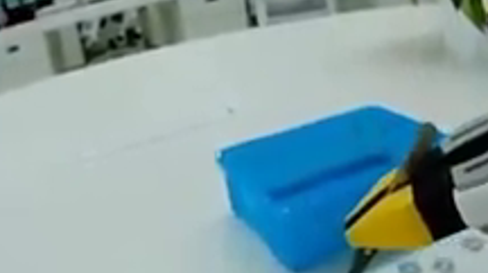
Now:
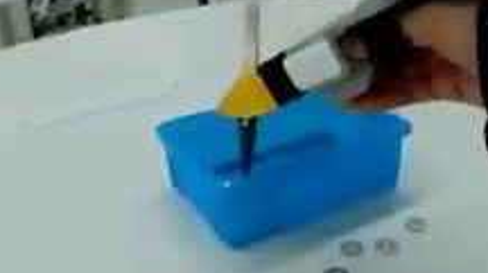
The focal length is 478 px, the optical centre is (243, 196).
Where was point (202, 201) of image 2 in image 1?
[262, 226]
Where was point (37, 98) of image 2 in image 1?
[93, 124]
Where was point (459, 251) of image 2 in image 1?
out of view
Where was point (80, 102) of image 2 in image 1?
[136, 128]
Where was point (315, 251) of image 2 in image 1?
out of view
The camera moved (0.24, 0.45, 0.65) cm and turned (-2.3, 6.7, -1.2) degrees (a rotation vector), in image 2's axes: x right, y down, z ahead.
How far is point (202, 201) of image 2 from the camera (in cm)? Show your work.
In image 1: (262, 226)
Lens distortion: small
With the camera's turn undone = (262, 226) rotated by (2.3, -6.7, 1.2) degrees = (206, 207)
Disparity in y = 207 − 201 = 6 px, too small to triangulate
Estimated depth ≈ 33.0 cm
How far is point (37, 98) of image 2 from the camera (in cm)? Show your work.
In image 1: (93, 124)
Lens distortion: too large to triangulate
Estimated depth ≈ 61.9 cm
